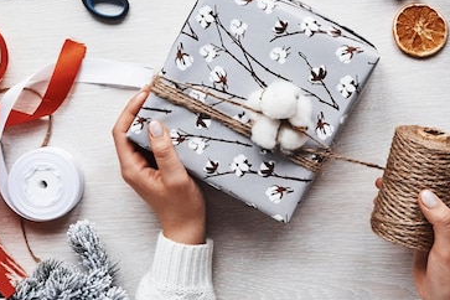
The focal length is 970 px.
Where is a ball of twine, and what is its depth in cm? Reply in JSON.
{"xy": [413, 177], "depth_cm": 83.0}
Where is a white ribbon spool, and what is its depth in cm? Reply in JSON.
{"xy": [52, 165], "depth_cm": 97.0}
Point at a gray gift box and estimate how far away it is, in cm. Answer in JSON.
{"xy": [246, 66], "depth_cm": 89.2}
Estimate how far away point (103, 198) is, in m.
0.996
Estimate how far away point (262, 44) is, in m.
0.888
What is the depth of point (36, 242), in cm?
99.8
